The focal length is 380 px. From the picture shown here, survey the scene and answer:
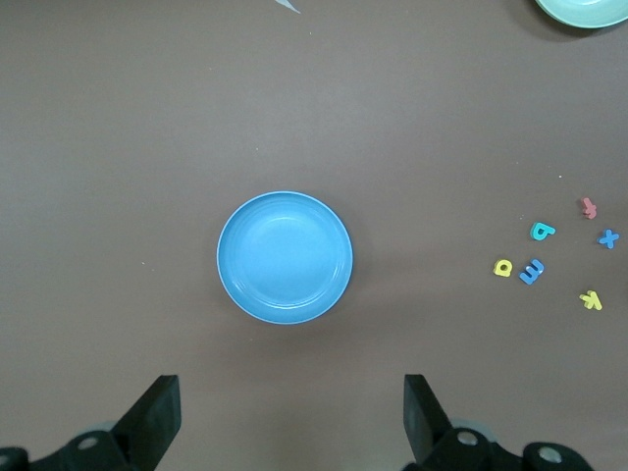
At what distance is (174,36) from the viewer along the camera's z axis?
0.53 meters

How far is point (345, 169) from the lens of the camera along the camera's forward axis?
560 millimetres

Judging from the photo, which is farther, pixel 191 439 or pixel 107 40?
pixel 191 439

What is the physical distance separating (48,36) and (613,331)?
953mm

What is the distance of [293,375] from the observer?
0.61m

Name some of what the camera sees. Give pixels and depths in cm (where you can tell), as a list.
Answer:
- blue plate (285, 258): 57.3 cm
- yellow looped letter (501, 267): 58.1 cm
- pale green plate (587, 12)
- teal looped letter (540, 232): 57.4 cm

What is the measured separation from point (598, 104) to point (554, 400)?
466 millimetres

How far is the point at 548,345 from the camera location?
60.3 cm

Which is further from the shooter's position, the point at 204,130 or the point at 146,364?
the point at 146,364

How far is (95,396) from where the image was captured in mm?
610

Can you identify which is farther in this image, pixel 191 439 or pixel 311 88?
pixel 191 439

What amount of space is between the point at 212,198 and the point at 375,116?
10.51 inches

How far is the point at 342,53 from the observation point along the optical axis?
0.54 meters

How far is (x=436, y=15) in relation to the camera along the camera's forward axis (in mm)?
529

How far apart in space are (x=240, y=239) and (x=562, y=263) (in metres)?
0.49

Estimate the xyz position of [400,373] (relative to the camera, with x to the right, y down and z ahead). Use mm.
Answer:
(134, 214, 608)

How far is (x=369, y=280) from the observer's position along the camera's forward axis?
0.58 metres

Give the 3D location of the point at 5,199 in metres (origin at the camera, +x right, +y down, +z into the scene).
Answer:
(-0.464, -0.060, 0.562)
